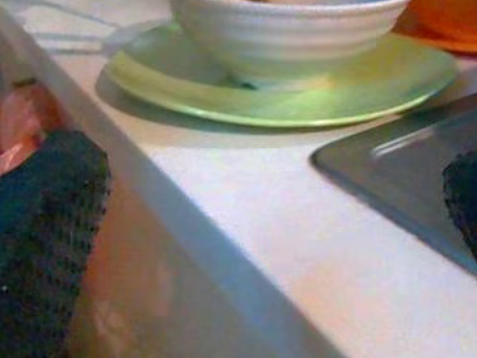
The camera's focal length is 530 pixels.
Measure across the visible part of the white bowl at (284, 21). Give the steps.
Real size ≈ 12.4 cm
Edges: (175, 17), (392, 26)
Apparent size = √((392 - 175)² + (26 - 17)²) = 217 px
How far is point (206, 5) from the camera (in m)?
0.274
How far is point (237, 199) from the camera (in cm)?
23.4
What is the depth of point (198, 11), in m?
0.283
